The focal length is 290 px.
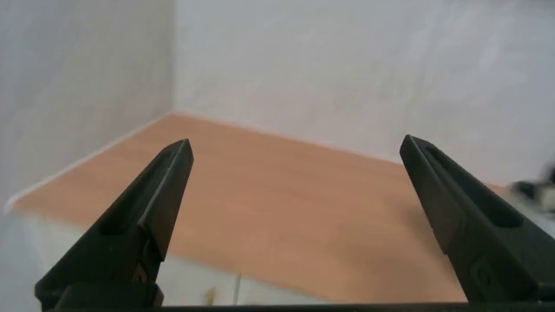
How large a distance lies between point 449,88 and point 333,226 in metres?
0.584

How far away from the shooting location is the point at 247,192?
658mm

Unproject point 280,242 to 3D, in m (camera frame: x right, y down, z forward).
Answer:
(0.007, 0.164, 0.534)

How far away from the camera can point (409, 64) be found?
834 mm

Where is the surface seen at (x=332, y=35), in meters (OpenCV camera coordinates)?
(0.162, -0.357, 0.837)

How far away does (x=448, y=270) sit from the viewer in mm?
543

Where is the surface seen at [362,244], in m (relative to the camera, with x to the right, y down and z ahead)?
(0.171, 0.179, 0.567)

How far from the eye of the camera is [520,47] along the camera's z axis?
766 millimetres

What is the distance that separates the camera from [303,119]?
977mm

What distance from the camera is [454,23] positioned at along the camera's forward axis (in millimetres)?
770

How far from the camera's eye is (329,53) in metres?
0.862

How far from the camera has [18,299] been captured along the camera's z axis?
1.948 ft

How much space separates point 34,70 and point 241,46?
0.542 meters

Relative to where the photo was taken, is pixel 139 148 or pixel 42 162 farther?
pixel 139 148

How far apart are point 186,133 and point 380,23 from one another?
646mm

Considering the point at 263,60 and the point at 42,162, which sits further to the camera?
the point at 263,60

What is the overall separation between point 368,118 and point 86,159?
31.90 inches

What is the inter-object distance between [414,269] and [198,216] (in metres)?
0.430

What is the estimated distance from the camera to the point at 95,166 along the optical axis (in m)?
0.649

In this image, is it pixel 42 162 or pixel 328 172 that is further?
pixel 328 172

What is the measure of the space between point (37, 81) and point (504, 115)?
3.933 feet

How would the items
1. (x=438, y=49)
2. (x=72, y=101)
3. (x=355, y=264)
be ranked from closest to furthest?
(x=355, y=264)
(x=72, y=101)
(x=438, y=49)

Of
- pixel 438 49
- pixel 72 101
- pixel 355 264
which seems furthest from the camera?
pixel 438 49
